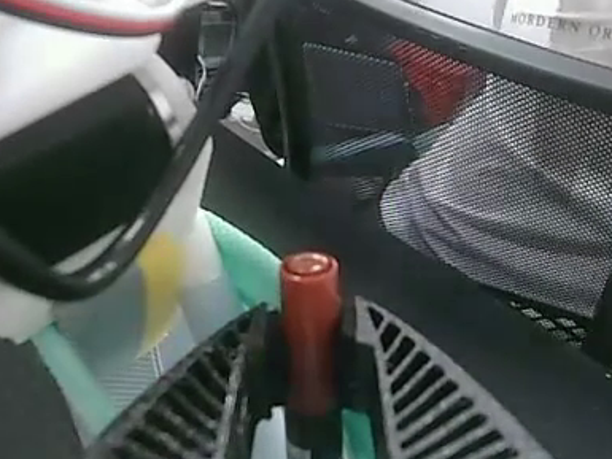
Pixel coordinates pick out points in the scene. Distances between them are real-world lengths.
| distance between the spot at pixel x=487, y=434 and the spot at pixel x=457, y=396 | 0.8cm |
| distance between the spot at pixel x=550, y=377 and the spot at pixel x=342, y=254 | 14.6cm |
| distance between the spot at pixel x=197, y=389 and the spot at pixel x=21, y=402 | 25.7cm |
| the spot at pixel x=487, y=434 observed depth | 9.6cm |
